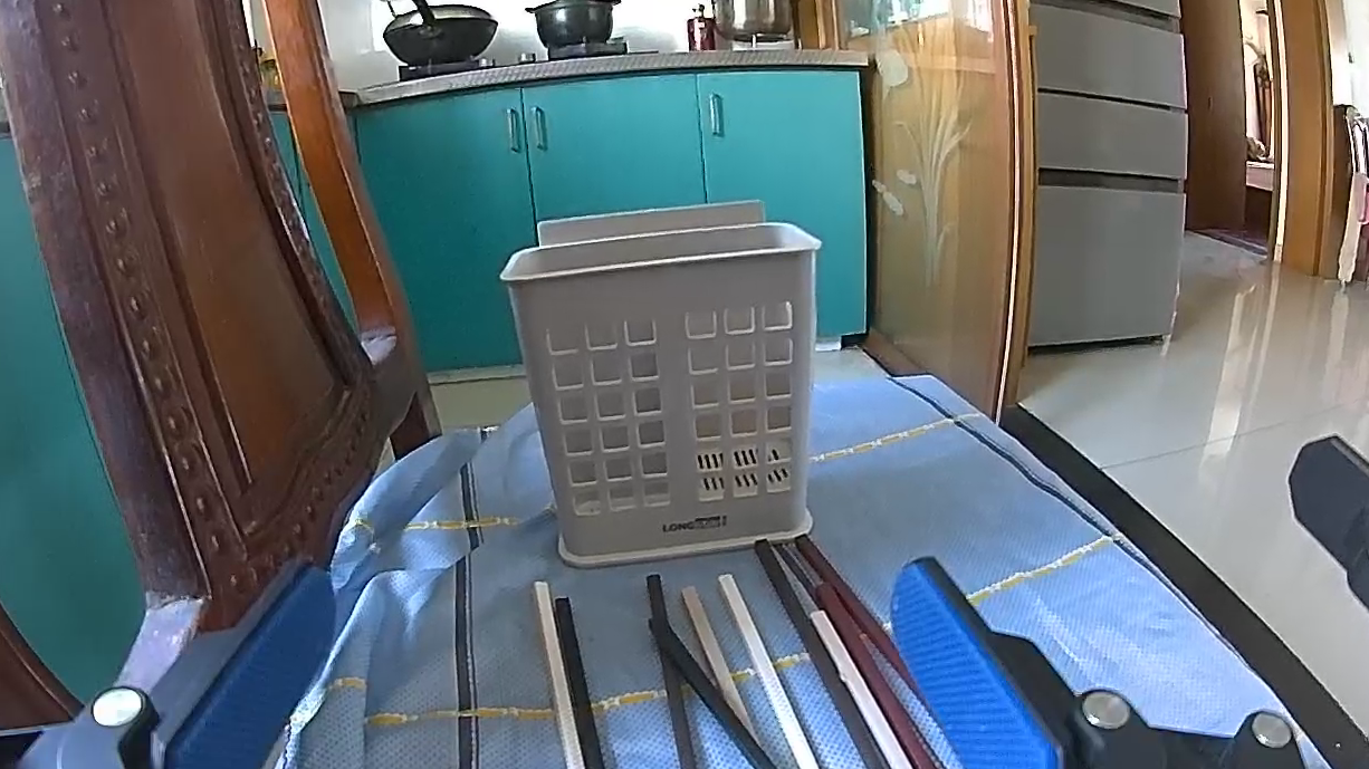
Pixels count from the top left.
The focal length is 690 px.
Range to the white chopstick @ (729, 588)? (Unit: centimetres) 32.5 centimetres.
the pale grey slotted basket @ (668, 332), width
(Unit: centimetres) 13.6 centimetres.
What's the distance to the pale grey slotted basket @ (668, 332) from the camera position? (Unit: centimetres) 31.7 centimetres.
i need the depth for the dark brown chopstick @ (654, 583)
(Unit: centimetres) 33.9 centimetres.
